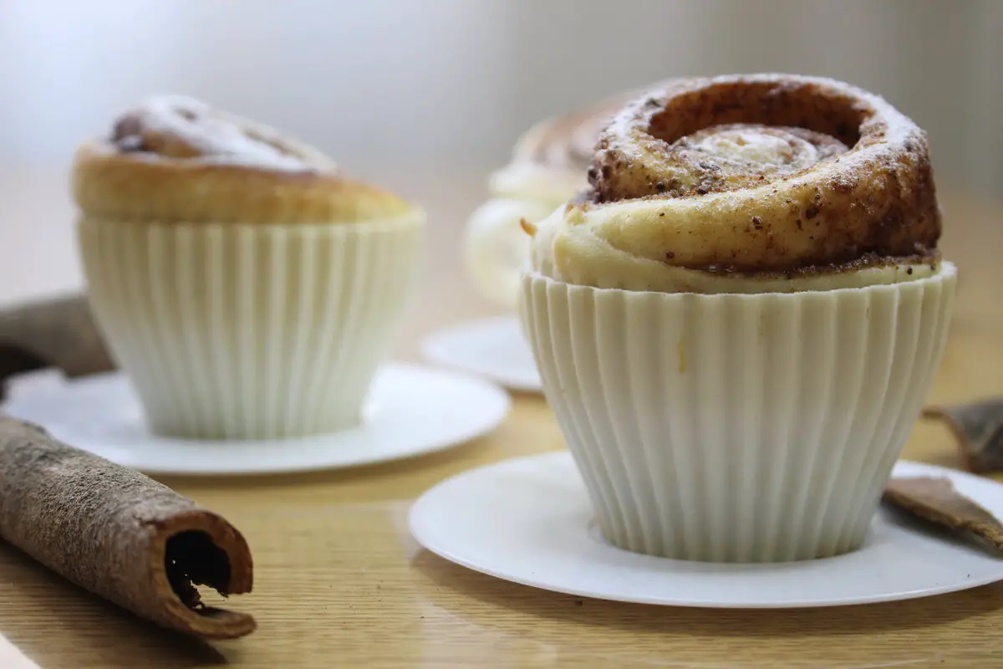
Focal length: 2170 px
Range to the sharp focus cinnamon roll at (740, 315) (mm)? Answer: 349 mm
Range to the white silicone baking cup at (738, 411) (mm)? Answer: 357 mm
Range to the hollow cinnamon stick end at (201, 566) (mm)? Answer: 340 mm
